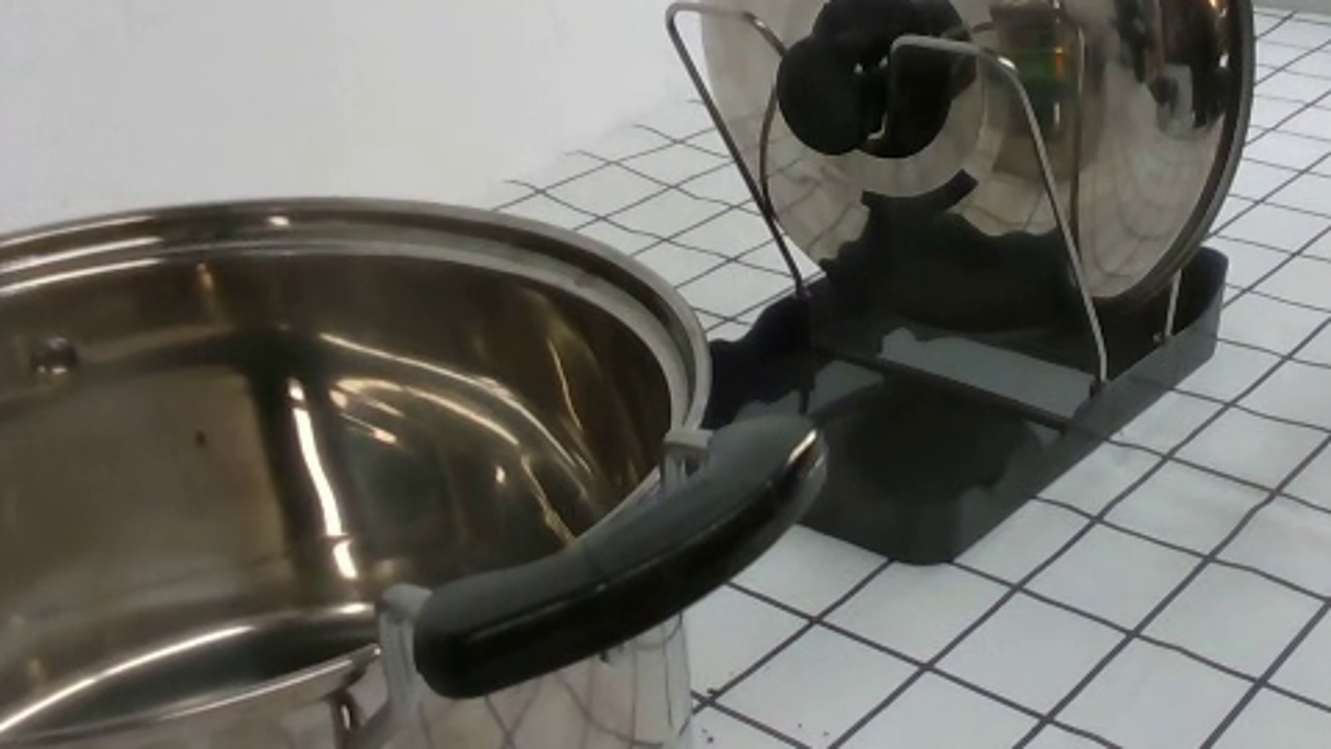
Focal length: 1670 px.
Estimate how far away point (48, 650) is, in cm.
44.7
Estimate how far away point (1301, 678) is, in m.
0.475
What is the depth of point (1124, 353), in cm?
58.9
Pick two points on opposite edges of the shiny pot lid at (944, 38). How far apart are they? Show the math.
Actual size ≈ 18.3 cm
Edge pixels: (702, 38), (1251, 38)
Apparent size = 1251 - 702 = 549 px
